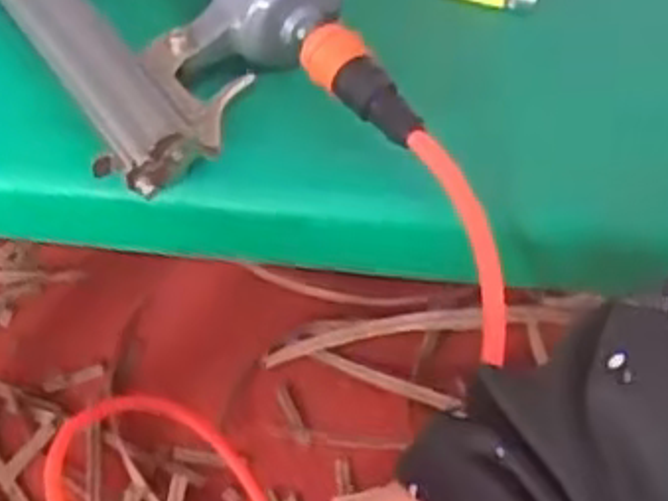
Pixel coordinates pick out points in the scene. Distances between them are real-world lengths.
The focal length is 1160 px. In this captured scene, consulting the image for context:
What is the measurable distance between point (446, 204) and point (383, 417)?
18.17 inches

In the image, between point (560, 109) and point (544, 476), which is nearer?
point (544, 476)

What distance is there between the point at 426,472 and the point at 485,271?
19.3 centimetres

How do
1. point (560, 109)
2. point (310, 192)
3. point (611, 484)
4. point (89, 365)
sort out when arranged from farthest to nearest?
point (89, 365) > point (560, 109) > point (310, 192) > point (611, 484)

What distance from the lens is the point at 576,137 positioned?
22.44 inches

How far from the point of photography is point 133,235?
1.617ft

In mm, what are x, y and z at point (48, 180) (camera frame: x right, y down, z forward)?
(-121, -29, 478)

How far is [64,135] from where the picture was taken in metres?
0.475

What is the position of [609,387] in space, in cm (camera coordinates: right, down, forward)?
(5.7, 2.8, 25.4)

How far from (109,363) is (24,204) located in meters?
0.512

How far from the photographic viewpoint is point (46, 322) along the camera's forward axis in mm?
986

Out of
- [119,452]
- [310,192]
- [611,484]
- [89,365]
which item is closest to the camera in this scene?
[611,484]

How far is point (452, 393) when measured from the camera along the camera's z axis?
0.980 meters

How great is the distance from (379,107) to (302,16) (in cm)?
5.6

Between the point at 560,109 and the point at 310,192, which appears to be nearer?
the point at 310,192

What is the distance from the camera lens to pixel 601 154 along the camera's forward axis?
1.900ft

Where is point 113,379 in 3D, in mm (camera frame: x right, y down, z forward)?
(-183, 107, 954)

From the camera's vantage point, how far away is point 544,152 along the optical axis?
1.876ft

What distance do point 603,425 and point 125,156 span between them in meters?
0.263

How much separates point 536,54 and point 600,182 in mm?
82

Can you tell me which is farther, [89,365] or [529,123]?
[89,365]

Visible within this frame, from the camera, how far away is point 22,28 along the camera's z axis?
19.91 inches

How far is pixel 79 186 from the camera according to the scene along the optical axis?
47.8 cm
